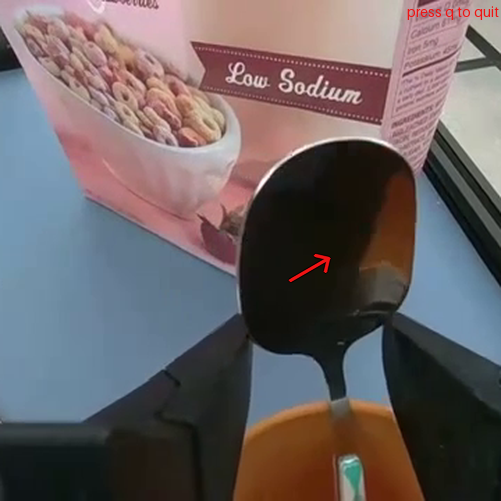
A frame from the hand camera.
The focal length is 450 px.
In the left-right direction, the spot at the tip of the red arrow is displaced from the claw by 3mm to the right.
